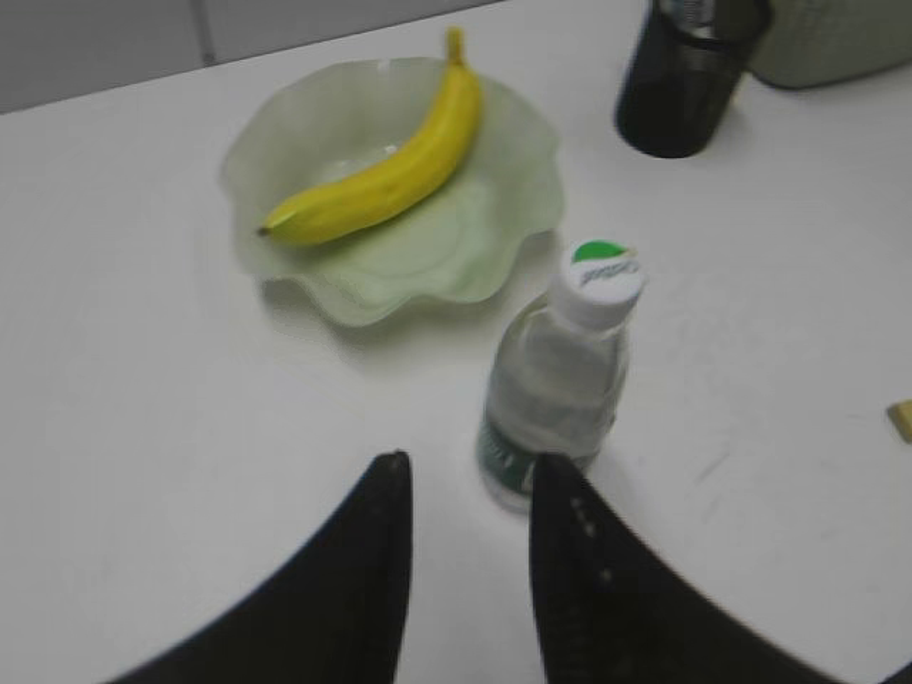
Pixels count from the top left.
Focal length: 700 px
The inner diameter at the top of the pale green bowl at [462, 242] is 19cm.
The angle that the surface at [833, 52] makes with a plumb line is 7°.
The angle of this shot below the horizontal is 57°.
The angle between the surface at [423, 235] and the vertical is 87°.
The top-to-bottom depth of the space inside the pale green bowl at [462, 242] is 5cm.
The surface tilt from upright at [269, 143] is 39°.
